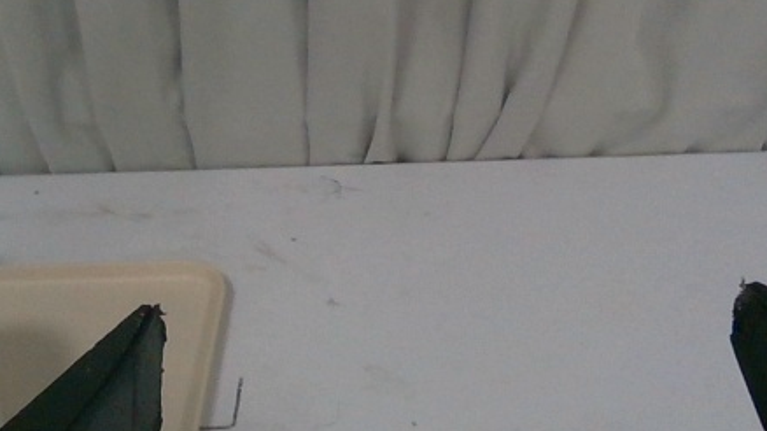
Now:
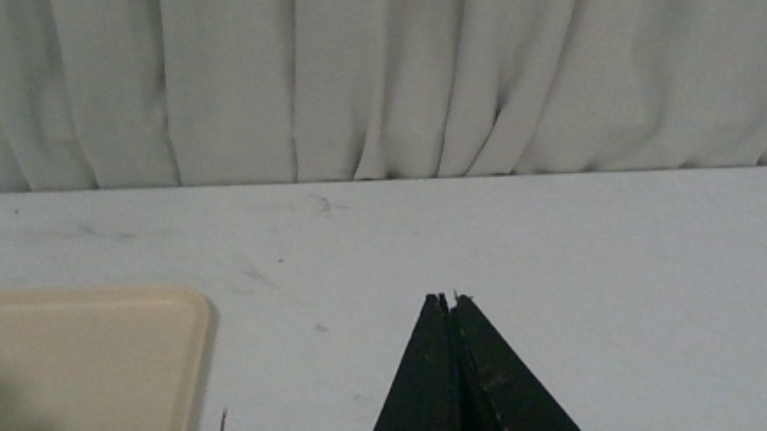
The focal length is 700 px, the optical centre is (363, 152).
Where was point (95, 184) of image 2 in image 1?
[112, 167]
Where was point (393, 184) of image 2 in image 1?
[403, 167]
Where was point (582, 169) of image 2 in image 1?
[588, 153]
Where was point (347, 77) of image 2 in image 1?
[358, 62]
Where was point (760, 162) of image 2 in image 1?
[765, 147]
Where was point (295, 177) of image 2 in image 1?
[307, 160]
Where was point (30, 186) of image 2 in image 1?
[50, 168]
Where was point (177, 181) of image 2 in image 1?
[192, 164]
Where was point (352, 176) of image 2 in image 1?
[363, 159]
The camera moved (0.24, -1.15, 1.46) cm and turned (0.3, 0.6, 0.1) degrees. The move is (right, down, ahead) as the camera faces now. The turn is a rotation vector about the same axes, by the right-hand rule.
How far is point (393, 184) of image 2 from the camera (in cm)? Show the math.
In image 1: (403, 167)
Lens distortion: small
With the camera's turn undone = (403, 167) rotated by (-0.3, -0.6, -0.1) degrees = (396, 171)
Parallax in y = 171 - 184 = -13 px
Pixels from centre = 171 - 152 = 19 px
Depth = (focal length · move down - pixels from centre · move ahead) / parallax = (700 · (-1.15) - 19 · 1.46) / (-13) = (-805 - 27.74) / (-13) = -832.74 / (-13) = 64.1 cm
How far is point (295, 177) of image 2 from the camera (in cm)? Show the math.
In image 1: (307, 160)
Lens distortion: small
With the camera's turn undone = (307, 160) rotated by (-0.3, -0.6, -0.1) degrees = (300, 164)
Parallax in y = 164 - 177 = -13 px
Pixels from centre = 164 - 152 = 12 px
Depth = (focal length · move down - pixels from centre · move ahead) / parallax = (700 · (-1.15) - 12 · 1.46) / (-13) = (-805 - 17.52) / (-13) = -822.52 / (-13) = 63.3 cm
